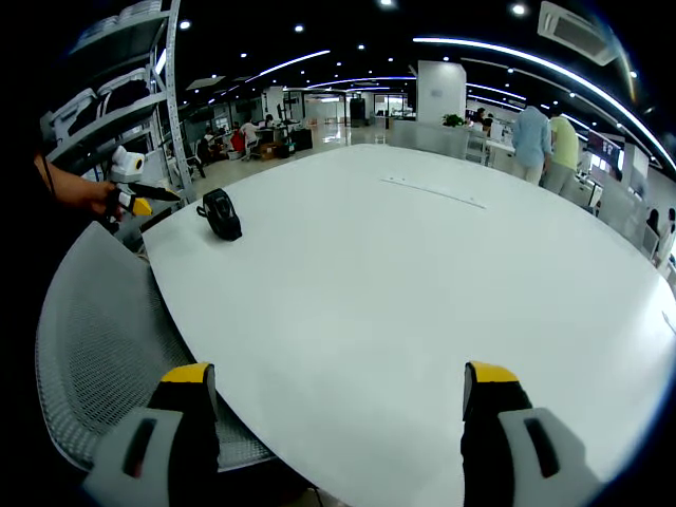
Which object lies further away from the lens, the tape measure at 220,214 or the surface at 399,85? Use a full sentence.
Of the tape measure at 220,214 and the surface at 399,85, the one sitting further away is the surface at 399,85.
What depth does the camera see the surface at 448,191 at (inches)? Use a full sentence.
From the lens, the surface at 448,191 is about 21 inches away.
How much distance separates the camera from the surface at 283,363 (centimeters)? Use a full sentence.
The distance from the camera to the surface at 283,363 is 20 centimeters.
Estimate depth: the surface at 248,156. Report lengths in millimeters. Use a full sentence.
Measured from the camera, the surface at 248,156 is 4241 millimeters away.
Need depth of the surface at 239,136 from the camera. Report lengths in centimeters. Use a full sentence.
The distance between the lens and the surface at 239,136 is 420 centimeters.
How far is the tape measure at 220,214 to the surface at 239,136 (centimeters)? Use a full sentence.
Going straight from the tape measure at 220,214 to the surface at 239,136 covers 521 centimeters.
